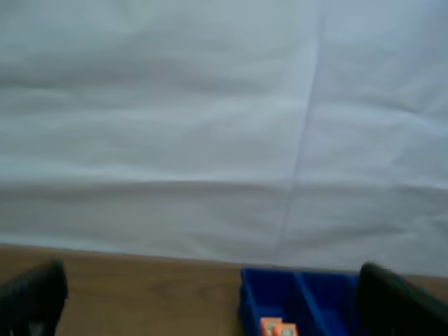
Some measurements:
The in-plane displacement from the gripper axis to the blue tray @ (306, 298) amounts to 13.8 centimeters to the right and 30.8 centimeters down.
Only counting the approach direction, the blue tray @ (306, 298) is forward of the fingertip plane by 26.1 centimeters.
